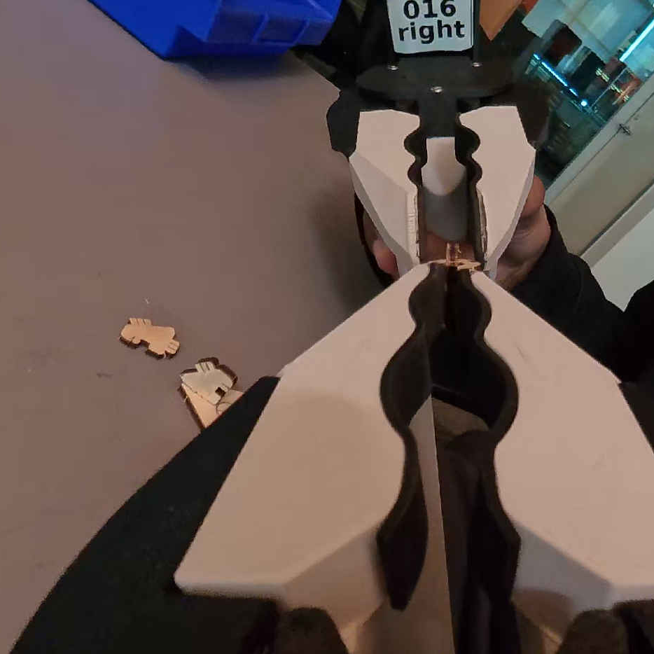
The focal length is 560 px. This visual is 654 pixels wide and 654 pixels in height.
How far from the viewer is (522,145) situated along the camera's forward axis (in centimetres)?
19.9

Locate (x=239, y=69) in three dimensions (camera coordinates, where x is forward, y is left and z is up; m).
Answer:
(0.432, 0.056, 0.186)

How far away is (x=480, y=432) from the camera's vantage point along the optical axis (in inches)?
10.93

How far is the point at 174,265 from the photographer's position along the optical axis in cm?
23.7

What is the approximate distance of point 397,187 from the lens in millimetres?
183

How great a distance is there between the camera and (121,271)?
0.722 ft

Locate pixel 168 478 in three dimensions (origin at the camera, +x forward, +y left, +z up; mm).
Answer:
(84, 20, -20)

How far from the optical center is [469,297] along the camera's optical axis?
0.390 feet

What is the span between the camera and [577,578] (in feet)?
0.20

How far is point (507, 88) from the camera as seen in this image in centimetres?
23.6

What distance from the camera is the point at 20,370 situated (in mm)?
173
